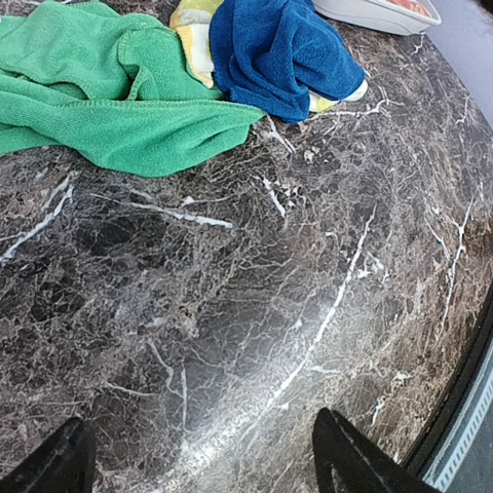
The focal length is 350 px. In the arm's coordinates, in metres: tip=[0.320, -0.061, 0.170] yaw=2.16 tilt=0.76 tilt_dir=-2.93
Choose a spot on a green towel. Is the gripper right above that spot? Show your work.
Green towel: at (85, 77)
Going straight down, the gripper lands at: (130, 382)
Offset right in the image ≈ -0.052 m
Offset up in the image ≈ 0.213 m
Image right, in the arm's axes = (cos(yaw), sin(yaw)) = (cos(2.16), sin(2.16)) = (-0.556, 0.831)
Image up, in the arm's axes = (-sin(yaw), cos(yaw)) = (-0.831, -0.556)
Move = offset right × image right + offset up × image up = -0.052 × (-0.556, 0.831) + 0.213 × (-0.831, -0.556) = (-0.148, -0.162) m
Goal = tip + move = (0.320, -0.061) + (-0.148, -0.162) = (0.172, -0.223) m
Length of the move = √((-0.148)² + (-0.162)²) = 0.219 m
Lined up (within 0.02 m)? 0.219 ≥ 0.02, so no
